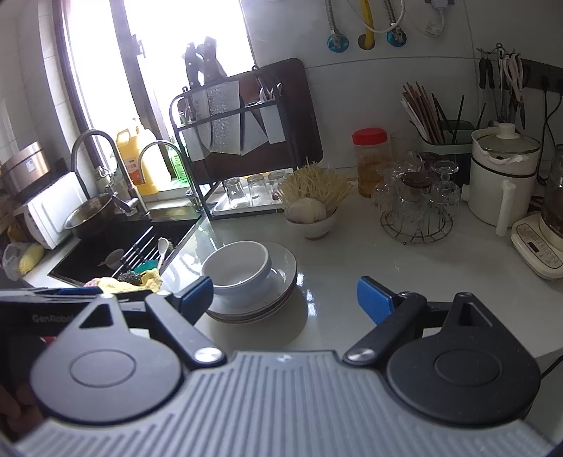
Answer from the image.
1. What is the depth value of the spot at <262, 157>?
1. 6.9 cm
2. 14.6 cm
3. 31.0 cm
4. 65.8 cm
4
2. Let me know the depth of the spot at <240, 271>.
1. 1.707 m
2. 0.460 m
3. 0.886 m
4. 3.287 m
2
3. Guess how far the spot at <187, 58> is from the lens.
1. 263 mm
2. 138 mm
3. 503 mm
3
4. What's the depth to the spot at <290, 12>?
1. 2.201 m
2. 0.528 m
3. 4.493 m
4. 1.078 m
2
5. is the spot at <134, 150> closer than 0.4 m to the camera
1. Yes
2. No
2
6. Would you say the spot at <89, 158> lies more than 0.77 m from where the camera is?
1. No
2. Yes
2
